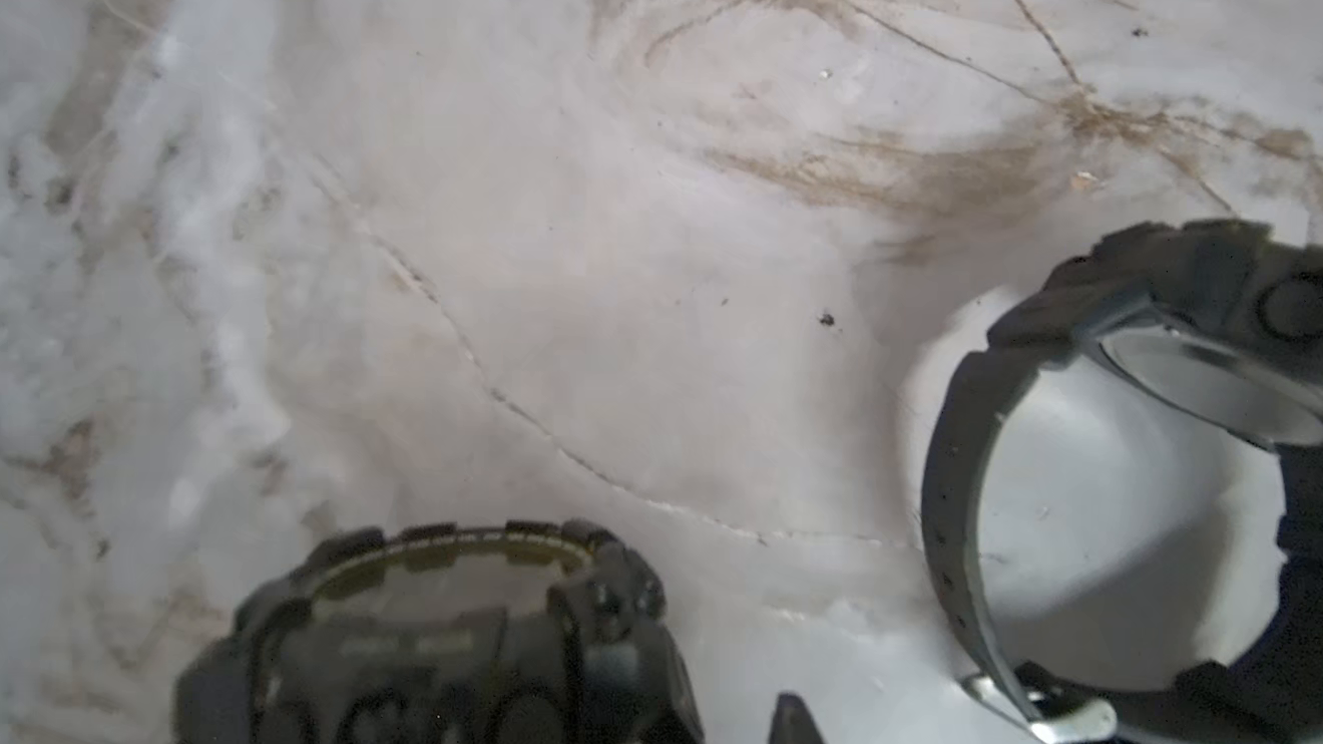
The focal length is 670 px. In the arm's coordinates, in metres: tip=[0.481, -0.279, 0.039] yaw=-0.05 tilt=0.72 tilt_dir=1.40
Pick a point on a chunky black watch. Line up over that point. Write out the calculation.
Chunky black watch: pixel (1279, 341)
Spot straight below the gripper: (670, 736)
Offset right in the picture ≈ 0.082 m
Offset up in the picture ≈ 0.049 m
Picture right, in the arm's axes = (cos(yaw), sin(yaw)) = (cos(-0.05), sin(-0.05)) = (0.999, -0.050)
Picture up, in the arm's axes = (-sin(yaw), cos(yaw)) = (0.050, 0.999)
Move = offset right · picture right + offset up · picture up = 0.082 · (0.999, -0.050) + 0.049 · (0.050, 0.999) = (0.084, 0.045) m
Target = tip + move = (0.481, -0.279) + (0.084, 0.045) = (0.565, -0.234) m
Distance to move = √(0.084² + 0.045²) = 0.095 m
Already lined up (within 0.02 m)? 0.095 ≥ 0.02, so no
